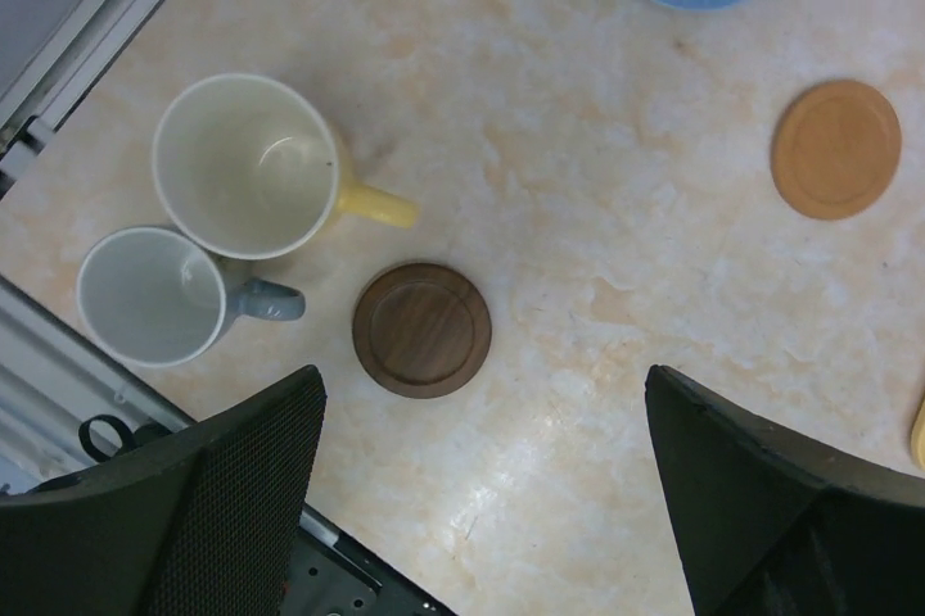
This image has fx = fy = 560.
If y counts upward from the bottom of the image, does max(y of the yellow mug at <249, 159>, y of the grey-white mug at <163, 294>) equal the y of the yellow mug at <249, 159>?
Yes.

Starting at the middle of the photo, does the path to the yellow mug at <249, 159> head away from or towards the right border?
Away from.

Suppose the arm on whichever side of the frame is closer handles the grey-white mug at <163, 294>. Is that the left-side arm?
Yes.

